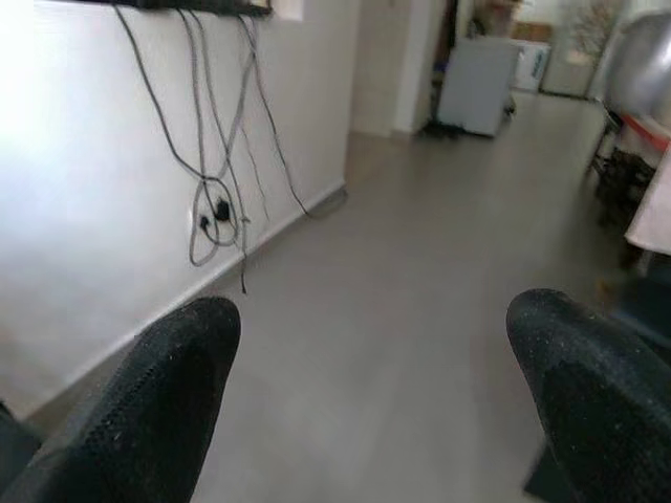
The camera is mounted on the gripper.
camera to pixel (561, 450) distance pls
7.8 cm from the camera.
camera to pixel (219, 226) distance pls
125.2 cm from the camera.
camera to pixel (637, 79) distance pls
98.4 cm from the camera.
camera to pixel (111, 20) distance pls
78.8 cm from the camera.
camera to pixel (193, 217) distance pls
114.4 cm from the camera.
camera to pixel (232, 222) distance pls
129.3 cm from the camera.
